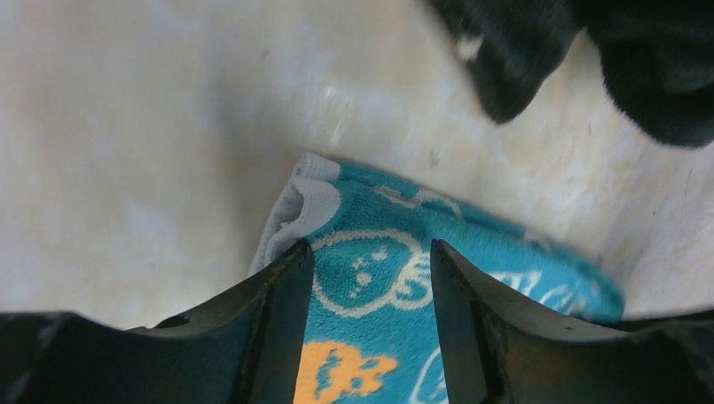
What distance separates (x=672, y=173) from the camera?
0.267m

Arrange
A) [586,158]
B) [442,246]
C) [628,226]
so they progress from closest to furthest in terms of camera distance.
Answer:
1. [442,246]
2. [586,158]
3. [628,226]

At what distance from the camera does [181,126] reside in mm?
120

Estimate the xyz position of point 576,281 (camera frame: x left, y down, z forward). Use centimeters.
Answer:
(-13.6, 4.9, 23.0)

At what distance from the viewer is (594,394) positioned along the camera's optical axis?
4.4 centimetres

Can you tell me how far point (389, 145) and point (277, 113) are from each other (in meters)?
0.047

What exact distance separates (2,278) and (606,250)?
0.325m

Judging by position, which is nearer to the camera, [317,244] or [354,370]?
[317,244]

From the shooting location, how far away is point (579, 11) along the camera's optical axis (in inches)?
5.67

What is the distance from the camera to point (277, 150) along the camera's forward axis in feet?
0.446

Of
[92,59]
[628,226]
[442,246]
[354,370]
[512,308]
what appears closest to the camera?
[512,308]

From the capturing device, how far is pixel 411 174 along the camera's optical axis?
16.6 centimetres

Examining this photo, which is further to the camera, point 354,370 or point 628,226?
point 628,226

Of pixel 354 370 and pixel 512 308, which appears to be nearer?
pixel 512 308

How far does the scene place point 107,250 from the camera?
0.125m

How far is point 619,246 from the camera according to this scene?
10.84 inches

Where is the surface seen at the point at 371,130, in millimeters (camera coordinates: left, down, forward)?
(-6, -28, 149)

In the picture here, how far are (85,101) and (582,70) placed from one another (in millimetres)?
207

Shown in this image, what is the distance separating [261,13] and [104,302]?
10.9 centimetres

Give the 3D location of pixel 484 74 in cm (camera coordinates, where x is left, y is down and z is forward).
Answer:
(-5.1, -5.1, 14.9)

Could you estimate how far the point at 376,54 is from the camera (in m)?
0.137

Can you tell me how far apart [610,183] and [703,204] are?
15.3cm

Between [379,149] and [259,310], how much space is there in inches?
3.50
